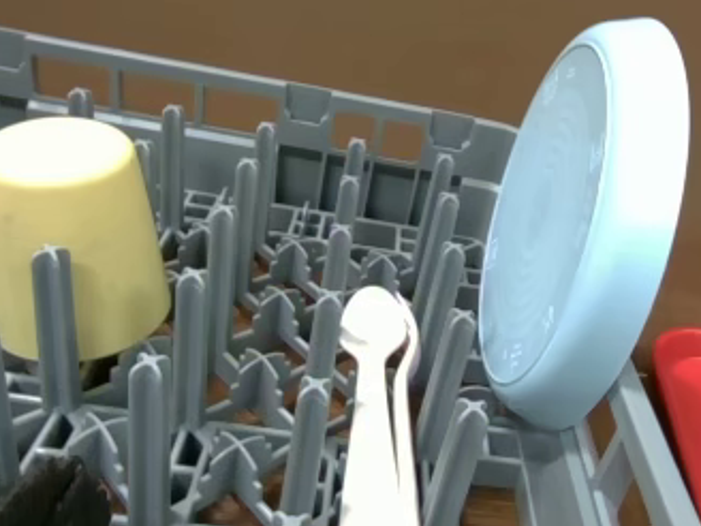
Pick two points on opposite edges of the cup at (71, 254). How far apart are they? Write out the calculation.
Real size ~ 10.3 cm
Endpoints: (54, 116), (85, 360)
Apparent size = sqrt((85 - 54)**2 + (360 - 116)**2) = 246 px
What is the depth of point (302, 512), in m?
0.251
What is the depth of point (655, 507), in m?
0.202
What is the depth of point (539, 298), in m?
0.271
